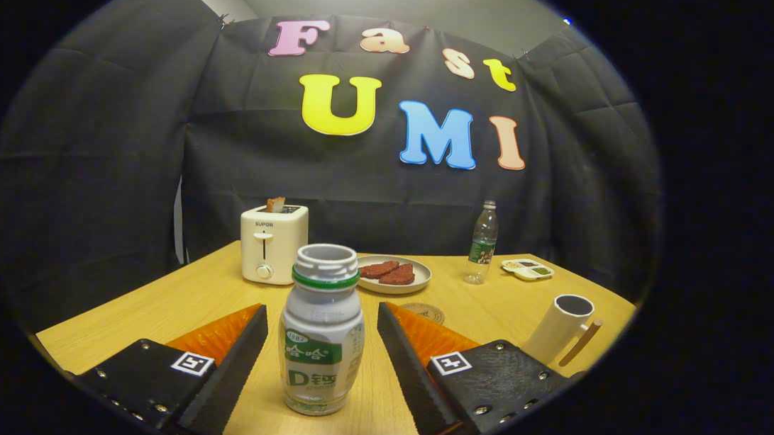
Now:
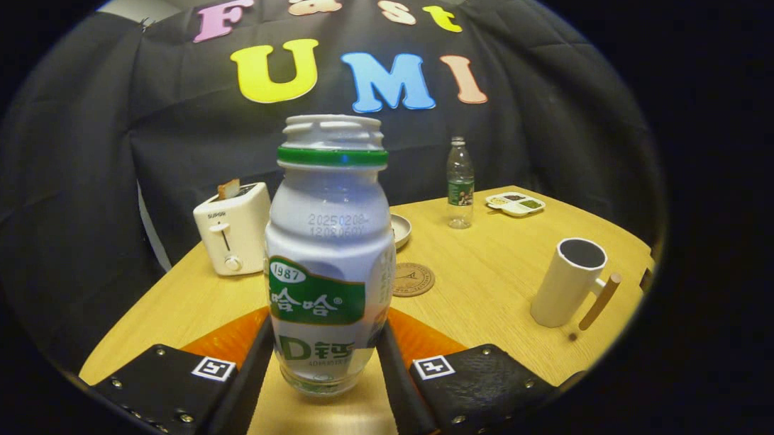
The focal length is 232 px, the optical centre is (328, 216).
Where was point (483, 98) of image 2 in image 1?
[521, 164]
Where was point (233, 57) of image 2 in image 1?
[302, 80]
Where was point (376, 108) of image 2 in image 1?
[420, 161]
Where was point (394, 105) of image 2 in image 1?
[437, 160]
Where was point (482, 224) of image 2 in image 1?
[494, 283]
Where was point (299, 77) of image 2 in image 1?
[358, 115]
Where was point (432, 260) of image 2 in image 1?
[444, 305]
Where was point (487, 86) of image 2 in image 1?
[527, 153]
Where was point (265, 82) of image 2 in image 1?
[326, 113]
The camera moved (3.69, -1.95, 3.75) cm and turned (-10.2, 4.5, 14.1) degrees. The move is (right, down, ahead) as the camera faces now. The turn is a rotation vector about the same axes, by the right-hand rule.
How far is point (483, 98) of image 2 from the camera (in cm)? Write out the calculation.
In image 1: (521, 164)
Lens distortion: too large to triangulate
Depth ~ 74.7 cm
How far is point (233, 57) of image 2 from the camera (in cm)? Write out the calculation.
In image 1: (302, 80)
Lens distortion: too large to triangulate
Depth ~ 58.2 cm
